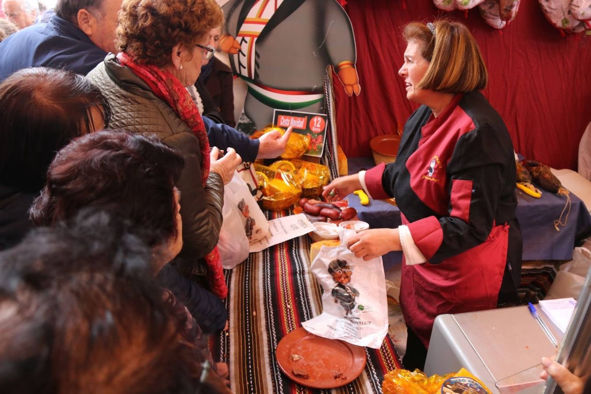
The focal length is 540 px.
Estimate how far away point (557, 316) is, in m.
1.437
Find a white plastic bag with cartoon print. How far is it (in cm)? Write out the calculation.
Pixel: (350, 297)
Edge pixels: (341, 235), (361, 345)
Apparent size = sqrt((361 - 341)^2 + (345 - 235)^2) = 112 px
Real size: about 32.7 cm
Distance = focal length * real size / apparent size = 540 * 32.7 / 112 = 157.7 cm
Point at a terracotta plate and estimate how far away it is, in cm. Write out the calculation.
Pixel: (320, 359)
Edge pixels: (276, 351), (364, 367)
Apparent size = sqrt((364 - 276)^2 + (367 - 351)^2) = 89 px
Real size: about 24.5 cm
Distance = focal length * real size / apparent size = 540 * 24.5 / 89 = 148.7 cm
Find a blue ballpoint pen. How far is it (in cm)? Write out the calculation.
Pixel: (542, 324)
Edge pixels: (528, 302), (557, 346)
Apparent size = sqrt((557 - 528)^2 + (346 - 302)^2) = 53 px
Real size: about 14.0 cm
Distance = focal length * real size / apparent size = 540 * 14.0 / 53 = 142.6 cm
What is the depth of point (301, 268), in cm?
194.6
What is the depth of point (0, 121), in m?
1.107
